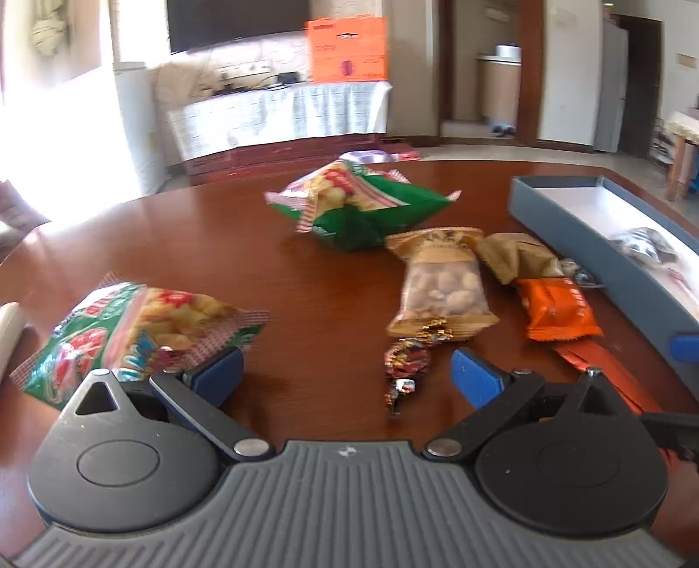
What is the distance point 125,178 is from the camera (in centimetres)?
142.9

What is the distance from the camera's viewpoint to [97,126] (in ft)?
3.963

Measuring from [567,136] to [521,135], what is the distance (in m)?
0.506

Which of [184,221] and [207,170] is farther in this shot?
[207,170]

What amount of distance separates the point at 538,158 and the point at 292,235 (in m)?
2.526

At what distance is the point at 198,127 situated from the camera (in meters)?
1.557

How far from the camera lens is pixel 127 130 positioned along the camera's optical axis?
4.366 feet

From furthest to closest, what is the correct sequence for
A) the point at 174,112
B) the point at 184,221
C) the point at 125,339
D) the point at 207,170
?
the point at 207,170 > the point at 174,112 > the point at 184,221 > the point at 125,339

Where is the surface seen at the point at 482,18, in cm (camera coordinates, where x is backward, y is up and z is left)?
(-258.7, 286.7, -150.2)

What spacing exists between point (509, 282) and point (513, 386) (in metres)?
0.156

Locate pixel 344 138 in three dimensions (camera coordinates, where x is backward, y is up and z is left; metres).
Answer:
(-1.752, 0.766, 0.028)

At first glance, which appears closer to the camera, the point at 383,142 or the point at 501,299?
the point at 501,299

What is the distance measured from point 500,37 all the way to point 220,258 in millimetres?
4116

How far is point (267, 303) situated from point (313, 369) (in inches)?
2.71

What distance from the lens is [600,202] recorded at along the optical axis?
1.089 ft

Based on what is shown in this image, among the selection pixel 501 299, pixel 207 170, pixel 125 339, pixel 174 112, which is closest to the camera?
pixel 125 339

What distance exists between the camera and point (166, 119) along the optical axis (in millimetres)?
1772

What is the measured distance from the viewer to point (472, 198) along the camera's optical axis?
0.353 meters

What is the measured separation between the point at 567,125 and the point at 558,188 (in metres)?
2.934

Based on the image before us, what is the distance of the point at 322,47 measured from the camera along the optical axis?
1.429 metres

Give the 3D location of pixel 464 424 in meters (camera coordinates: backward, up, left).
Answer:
(-0.066, -0.035, -0.027)

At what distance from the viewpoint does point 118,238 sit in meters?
0.328

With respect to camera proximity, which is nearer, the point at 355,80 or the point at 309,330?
the point at 309,330
